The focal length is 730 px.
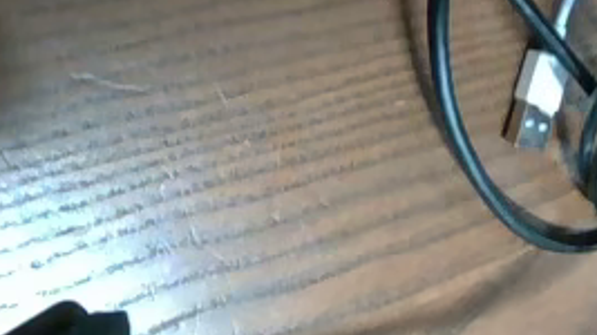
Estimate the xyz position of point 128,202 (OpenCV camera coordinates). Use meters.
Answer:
(-0.031, 0.006, 0.146)

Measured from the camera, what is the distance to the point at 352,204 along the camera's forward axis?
17.2 cm

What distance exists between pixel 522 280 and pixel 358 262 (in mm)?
60

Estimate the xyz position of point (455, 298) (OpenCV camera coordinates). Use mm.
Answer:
(43, 35, 198)

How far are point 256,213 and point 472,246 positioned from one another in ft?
0.220

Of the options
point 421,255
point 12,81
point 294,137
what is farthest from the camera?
point 421,255

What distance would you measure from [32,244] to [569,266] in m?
0.153

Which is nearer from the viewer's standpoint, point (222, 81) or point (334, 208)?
point (222, 81)

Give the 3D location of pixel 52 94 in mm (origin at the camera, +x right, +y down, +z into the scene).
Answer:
(-42, -13, 134)

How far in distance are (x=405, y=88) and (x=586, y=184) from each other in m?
0.072

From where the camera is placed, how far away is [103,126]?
140 mm

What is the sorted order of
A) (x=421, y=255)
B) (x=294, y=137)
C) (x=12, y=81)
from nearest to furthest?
(x=12, y=81), (x=294, y=137), (x=421, y=255)

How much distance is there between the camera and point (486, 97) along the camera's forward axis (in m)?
0.183

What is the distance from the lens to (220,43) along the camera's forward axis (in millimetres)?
146

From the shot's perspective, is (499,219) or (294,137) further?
(499,219)

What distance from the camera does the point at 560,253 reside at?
214 mm

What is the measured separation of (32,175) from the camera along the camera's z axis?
0.449ft

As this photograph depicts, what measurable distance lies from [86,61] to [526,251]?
0.133m

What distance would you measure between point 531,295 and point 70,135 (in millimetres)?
140

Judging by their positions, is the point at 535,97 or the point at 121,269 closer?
the point at 121,269

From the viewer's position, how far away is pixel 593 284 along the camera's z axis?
0.227 meters

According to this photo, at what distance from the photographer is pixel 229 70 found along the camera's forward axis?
5.83 inches

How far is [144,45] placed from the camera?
5.47 inches
